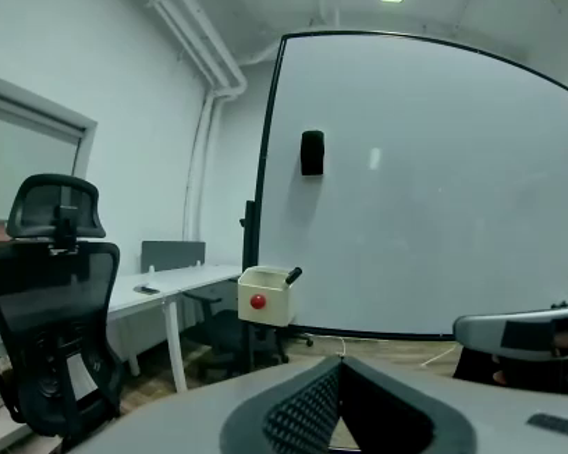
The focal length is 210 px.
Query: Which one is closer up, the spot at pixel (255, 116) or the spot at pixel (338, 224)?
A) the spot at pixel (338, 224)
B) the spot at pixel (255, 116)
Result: A) the spot at pixel (338, 224)
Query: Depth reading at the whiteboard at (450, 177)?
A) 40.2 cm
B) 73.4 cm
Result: A) 40.2 cm
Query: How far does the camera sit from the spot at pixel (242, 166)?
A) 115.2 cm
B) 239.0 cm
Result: B) 239.0 cm
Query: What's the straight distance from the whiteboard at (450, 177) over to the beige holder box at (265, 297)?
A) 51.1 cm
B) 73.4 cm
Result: A) 51.1 cm
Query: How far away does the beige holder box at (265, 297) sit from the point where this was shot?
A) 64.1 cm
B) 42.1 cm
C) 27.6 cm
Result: B) 42.1 cm
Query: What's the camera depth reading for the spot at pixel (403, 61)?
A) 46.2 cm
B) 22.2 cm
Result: A) 46.2 cm
